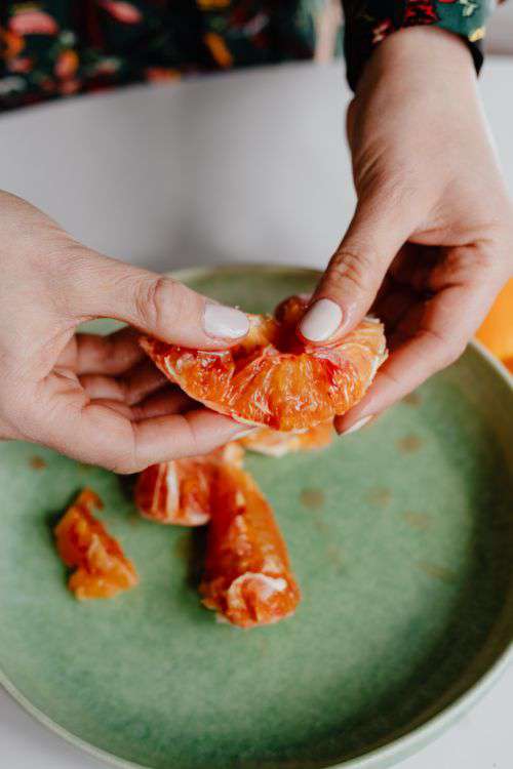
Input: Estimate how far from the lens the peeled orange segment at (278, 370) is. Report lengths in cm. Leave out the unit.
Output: 36.5
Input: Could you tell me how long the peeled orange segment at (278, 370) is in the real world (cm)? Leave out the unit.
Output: 6.8
